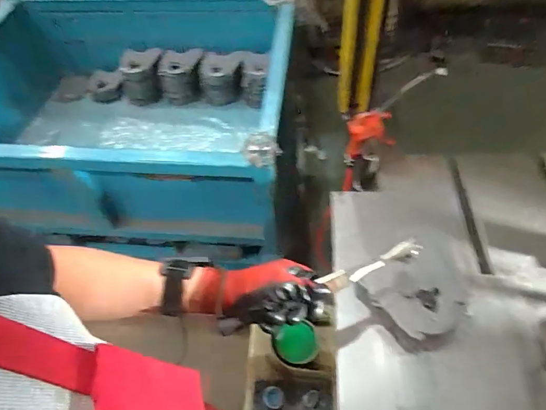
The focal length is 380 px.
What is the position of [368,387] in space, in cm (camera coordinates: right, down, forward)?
(12.8, 24.6, 50.9)

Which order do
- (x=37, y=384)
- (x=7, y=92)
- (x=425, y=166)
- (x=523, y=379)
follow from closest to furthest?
(x=37, y=384), (x=523, y=379), (x=425, y=166), (x=7, y=92)

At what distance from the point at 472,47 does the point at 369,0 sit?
70.22 inches

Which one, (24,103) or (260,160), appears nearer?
(260,160)

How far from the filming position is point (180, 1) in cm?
118.2

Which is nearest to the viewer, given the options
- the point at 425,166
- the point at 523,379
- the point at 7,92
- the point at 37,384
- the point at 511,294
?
the point at 37,384

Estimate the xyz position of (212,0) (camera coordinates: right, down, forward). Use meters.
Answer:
(-0.184, -0.623, 1.166)

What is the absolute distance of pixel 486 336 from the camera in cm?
51.8

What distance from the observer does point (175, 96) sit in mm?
1263

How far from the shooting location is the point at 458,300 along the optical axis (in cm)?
50.7

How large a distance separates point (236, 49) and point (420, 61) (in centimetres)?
127.5

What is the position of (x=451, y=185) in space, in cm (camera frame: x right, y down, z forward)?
(32.1, -3.4, 67.8)

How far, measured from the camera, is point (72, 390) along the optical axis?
0.671ft

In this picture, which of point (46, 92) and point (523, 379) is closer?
point (523, 379)

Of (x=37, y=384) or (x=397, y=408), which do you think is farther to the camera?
(x=397, y=408)

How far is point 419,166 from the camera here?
69.9cm

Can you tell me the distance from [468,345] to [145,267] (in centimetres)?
43.6

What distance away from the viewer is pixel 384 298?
51.4 cm

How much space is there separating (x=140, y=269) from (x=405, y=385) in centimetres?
36.9

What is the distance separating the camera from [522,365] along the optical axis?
48.7 cm

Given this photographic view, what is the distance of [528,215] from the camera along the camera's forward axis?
0.64m

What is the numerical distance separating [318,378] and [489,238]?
0.36m

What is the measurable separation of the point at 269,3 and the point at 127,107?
0.57 m
